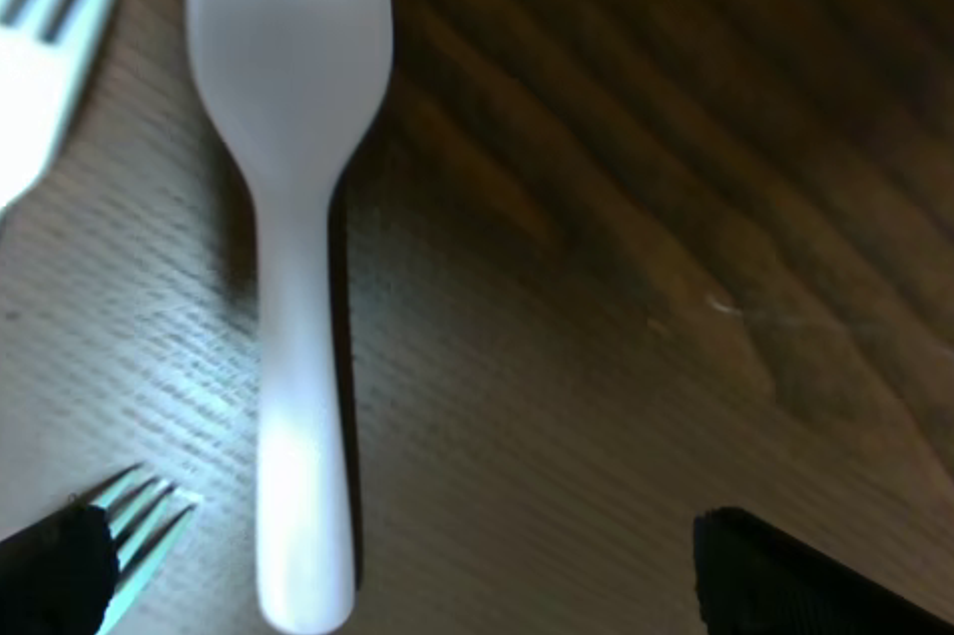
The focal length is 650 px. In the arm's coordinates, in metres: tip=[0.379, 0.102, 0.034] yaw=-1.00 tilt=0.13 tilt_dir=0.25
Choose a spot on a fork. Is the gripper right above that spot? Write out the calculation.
Fork: pixel (1, 33)
Spot straight below the gripper: (382, 397)
Offset right in the image ≈ -0.064 m
Offset up in the image ≈ 0.072 m
Image right, in the arm's axes = (cos(yaw), sin(yaw)) = (cos(-1.00), sin(-1.00)) = (0.540, -0.841)
Image up, in the arm's axes = (-sin(yaw), cos(yaw)) = (0.841, 0.540)
Move = offset right × image right + offset up × image up = -0.064 × (0.540, -0.841) + 0.072 × (0.841, 0.540) = (0.026, 0.093) m
Target = tip + move = (0.379, 0.102) + (0.026, 0.093) = (0.405, 0.195) m
Distance to move = √(0.026² + 0.093²) = 0.097 m
Lined up (within 0.02 m)? 0.097 ≥ 0.02, so no
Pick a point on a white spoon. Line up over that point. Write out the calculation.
White spoon: pixel (291, 7)
Spot straight below the gripper: (382, 397)
Offset right in the image ≈ -0.014 m
Offset up in the image ≈ 0.076 m
Image right, in the arm's axes = (cos(yaw), sin(yaw)) = (cos(-1.00), sin(-1.00)) = (0.540, -0.841)
Image up, in the arm's axes = (-sin(yaw), cos(yaw)) = (0.841, 0.540)
Move = offset right × image right + offset up × image up = -0.014 × (0.540, -0.841) + 0.076 × (0.841, 0.540) = (0.056, 0.053) m
Target = tip + move = (0.379, 0.102) + (0.056, 0.053) = (0.435, 0.155) m
Distance to move = √(0.056² + 0.053²) = 0.077 m
Lined up already (within 0.02 m)? 0.077 ≥ 0.02, so no
